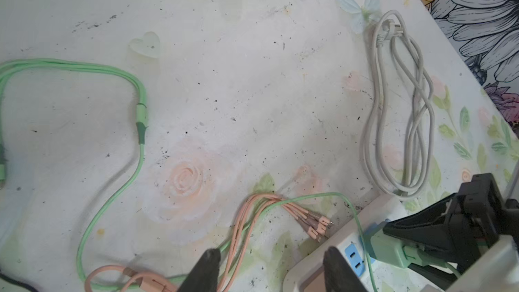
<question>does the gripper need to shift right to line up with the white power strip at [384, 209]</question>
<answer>yes</answer>
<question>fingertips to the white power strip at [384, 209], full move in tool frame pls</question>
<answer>15.2cm to the right, 13.7cm down and 16.7cm forward</answer>
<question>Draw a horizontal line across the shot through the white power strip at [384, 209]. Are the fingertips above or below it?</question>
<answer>below</answer>
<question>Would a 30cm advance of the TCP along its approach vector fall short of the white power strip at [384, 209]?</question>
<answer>no</answer>
